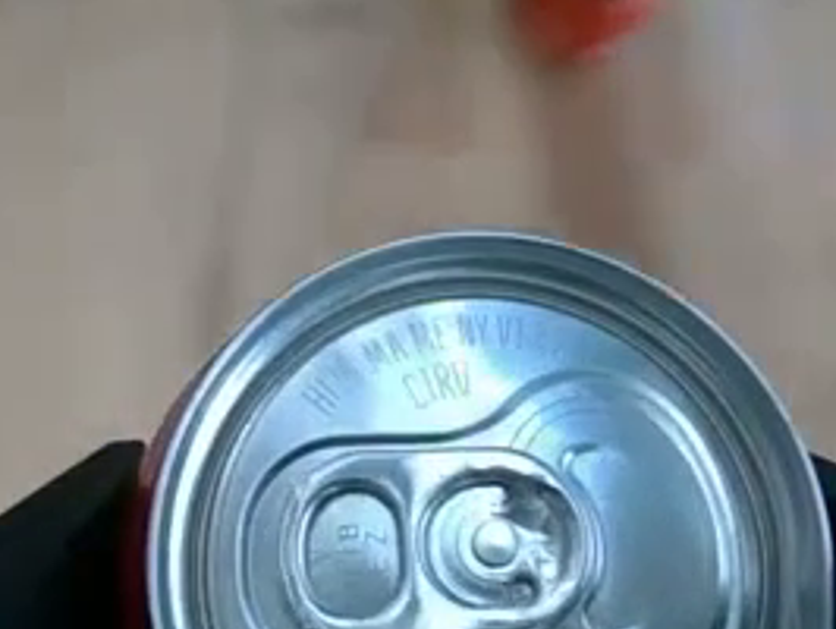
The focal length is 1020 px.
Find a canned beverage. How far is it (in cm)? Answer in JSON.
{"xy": [479, 551], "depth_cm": 8.4}
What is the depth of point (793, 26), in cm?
49.8
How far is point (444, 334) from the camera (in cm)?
9.0
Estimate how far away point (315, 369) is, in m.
0.088
